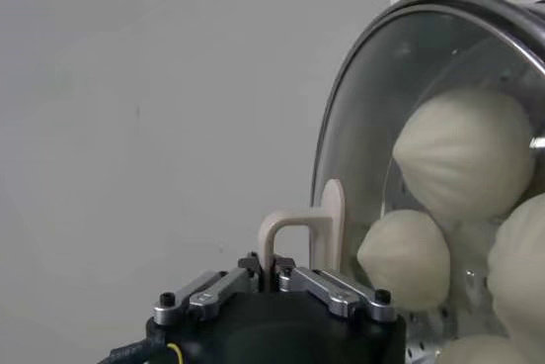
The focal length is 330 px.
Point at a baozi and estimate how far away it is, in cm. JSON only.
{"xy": [463, 158], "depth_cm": 16.4}
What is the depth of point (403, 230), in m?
0.231
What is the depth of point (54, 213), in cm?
53.3
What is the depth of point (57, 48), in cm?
51.1
